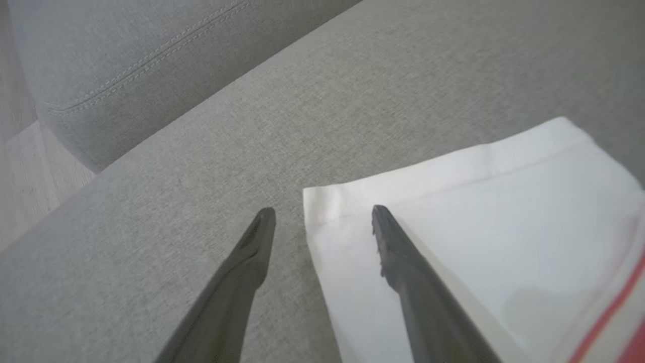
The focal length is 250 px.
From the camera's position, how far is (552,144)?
11.1cm

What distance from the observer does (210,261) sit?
119mm

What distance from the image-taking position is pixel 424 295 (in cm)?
6.6

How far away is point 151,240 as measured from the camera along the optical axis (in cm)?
13.0

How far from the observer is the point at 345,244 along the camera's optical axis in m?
0.11

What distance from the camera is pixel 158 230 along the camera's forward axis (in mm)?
131

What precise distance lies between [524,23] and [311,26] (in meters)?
0.22

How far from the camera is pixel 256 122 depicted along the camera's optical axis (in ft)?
0.50

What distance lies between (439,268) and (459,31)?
148mm

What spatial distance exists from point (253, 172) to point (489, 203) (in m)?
0.12

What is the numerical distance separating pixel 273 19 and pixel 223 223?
0.26 metres

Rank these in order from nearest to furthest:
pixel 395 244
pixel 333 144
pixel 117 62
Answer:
pixel 395 244, pixel 333 144, pixel 117 62

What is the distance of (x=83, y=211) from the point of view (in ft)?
0.51

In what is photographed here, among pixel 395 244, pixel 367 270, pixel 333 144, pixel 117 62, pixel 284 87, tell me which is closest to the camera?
pixel 395 244

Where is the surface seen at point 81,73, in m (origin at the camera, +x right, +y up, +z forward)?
(-0.237, 0.117, 0.229)

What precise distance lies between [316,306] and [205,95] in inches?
10.47

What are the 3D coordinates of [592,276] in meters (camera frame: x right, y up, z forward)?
(0.104, -0.032, 0.088)

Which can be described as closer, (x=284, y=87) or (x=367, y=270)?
(x=367, y=270)

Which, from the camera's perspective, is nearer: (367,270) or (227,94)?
(367,270)

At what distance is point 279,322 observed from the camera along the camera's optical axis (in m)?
0.10

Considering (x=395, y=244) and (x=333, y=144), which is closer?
(x=395, y=244)

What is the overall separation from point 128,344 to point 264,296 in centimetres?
7.1

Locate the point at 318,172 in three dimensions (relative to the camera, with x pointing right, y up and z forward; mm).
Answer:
(-2, 10, 128)
